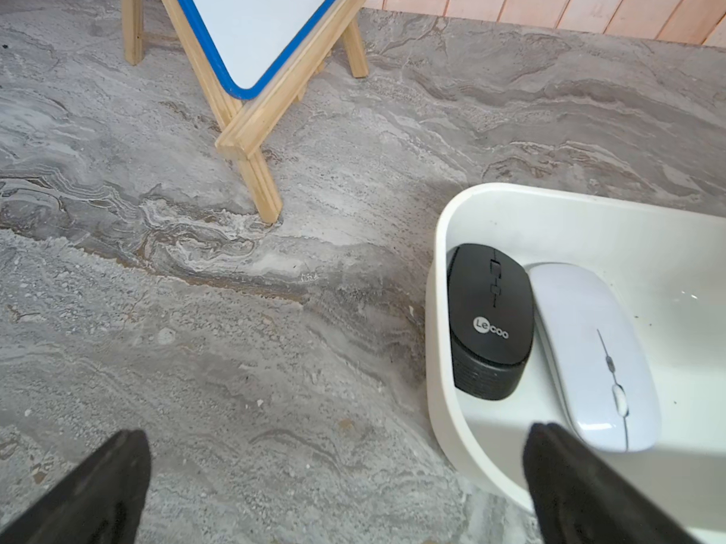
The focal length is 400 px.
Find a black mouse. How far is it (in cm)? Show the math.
Location: (488, 283)
Edge pixels: (489, 247), (493, 399)
Apparent size = sqrt((493 - 489)**2 + (399 - 247)**2) = 152 px
Real size ~ 9.0 cm
Distance = focal length * real size / apparent size = 400 * 9.0 / 152 = 23.7 cm
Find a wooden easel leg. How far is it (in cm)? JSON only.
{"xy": [131, 5], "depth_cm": 32.2}
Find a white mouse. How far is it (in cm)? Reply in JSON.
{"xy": [591, 345], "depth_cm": 24.1}
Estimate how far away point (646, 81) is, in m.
0.432
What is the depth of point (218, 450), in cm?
21.5
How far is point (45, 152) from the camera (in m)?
0.312
